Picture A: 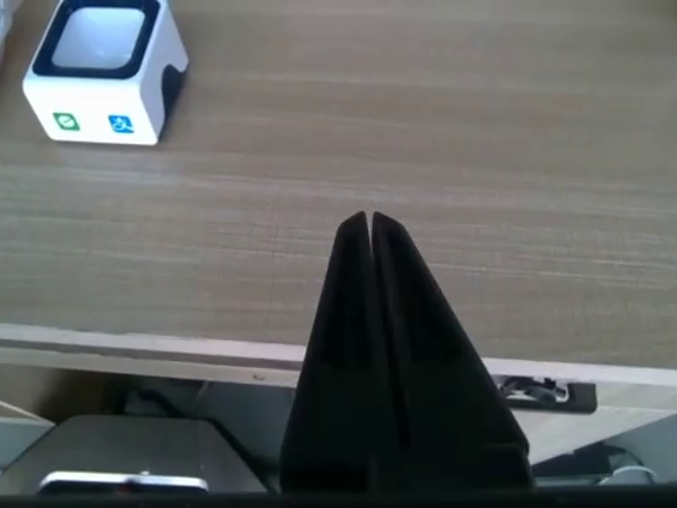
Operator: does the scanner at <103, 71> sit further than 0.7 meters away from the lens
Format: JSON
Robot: {"result": false}
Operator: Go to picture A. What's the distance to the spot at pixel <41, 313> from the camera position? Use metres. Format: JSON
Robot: {"result_m": 0.304}
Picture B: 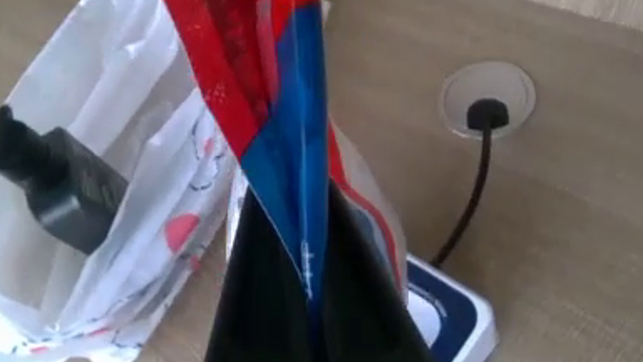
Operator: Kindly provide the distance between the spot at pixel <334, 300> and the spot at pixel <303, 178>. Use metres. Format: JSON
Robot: {"result_m": 0.020}
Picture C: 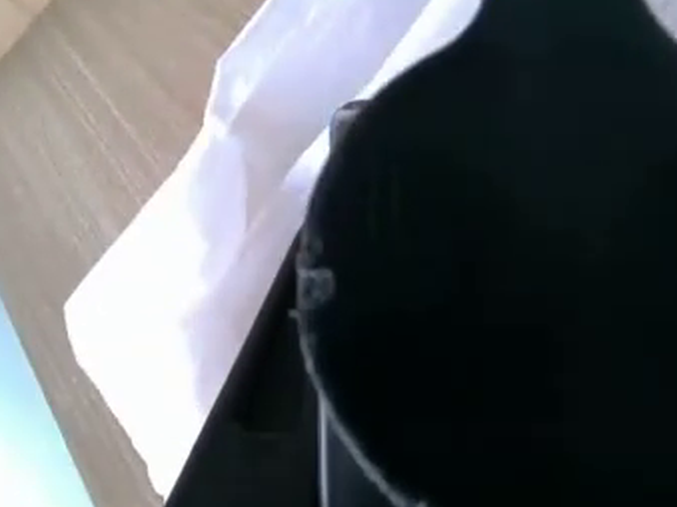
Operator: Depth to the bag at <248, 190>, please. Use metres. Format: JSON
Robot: {"result_m": 0.298}
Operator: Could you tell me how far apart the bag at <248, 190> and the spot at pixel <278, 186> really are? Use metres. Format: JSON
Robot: {"result_m": 0.014}
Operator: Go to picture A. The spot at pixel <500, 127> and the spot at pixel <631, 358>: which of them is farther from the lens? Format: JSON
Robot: {"result": "spot at pixel <500, 127>"}
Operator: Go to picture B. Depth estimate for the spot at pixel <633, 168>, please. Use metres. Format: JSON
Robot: {"result_m": 0.332}
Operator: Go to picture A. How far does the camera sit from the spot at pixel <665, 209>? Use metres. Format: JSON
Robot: {"result_m": 0.371}
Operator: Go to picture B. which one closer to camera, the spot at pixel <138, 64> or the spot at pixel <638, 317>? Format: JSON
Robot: {"result": "spot at pixel <638, 317>"}
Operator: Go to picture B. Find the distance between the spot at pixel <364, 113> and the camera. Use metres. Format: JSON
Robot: {"result_m": 0.390}
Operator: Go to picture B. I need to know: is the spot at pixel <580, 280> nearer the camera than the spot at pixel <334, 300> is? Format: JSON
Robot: {"result": false}
